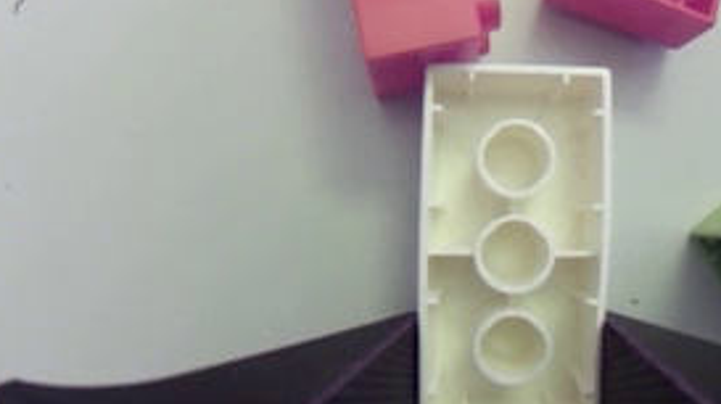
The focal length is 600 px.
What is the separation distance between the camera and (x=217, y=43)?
0.412 ft

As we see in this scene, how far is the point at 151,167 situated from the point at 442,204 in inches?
2.57

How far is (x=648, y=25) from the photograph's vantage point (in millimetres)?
104

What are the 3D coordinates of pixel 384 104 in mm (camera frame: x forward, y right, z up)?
(121, 5, 20)

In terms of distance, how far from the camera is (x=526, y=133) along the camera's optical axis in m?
0.098

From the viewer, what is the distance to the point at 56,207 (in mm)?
129

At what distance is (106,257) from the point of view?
5.01 inches

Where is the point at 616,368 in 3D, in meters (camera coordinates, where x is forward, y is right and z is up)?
(0.085, 0.039, -0.027)

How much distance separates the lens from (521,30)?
0.391 ft

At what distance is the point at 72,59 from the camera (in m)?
0.129

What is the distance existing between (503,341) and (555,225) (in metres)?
0.022

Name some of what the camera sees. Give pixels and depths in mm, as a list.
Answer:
- white brick (513, 238): 100 mm

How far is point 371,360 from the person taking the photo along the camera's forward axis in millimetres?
76

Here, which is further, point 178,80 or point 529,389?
point 178,80

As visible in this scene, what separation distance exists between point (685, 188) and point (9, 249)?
15.8 cm

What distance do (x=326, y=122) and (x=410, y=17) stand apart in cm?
3.7
